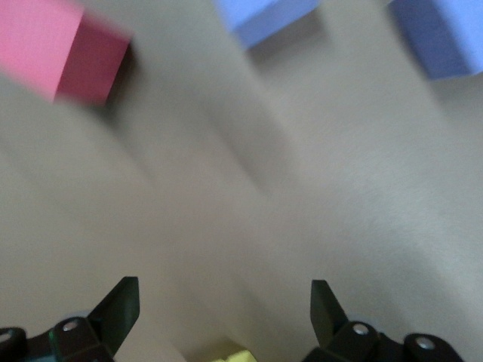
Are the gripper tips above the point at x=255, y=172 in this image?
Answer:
No.
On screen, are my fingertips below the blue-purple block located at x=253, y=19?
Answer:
Yes.
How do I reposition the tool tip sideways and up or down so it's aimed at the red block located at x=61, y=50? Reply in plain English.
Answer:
In the wrist camera view, aligning the jaws with the red block located at x=61, y=50 takes a move of 10.8cm to the left and 14.6cm up.
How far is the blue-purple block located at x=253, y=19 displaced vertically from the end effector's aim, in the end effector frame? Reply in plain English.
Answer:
In the end effector frame, the vertical misalignment between the approach axis and the blue-purple block located at x=253, y=19 is 15.9cm up.
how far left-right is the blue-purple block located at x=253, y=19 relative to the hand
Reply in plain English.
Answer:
The horizontal offset in the image from the tool tip to the blue-purple block located at x=253, y=19 is 1.6cm to the right.
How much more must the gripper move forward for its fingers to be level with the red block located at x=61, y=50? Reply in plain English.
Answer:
Ignoring sideways offset, the red block located at x=61, y=50 is ahead of the fingertips along the approach axis by 3.6cm.
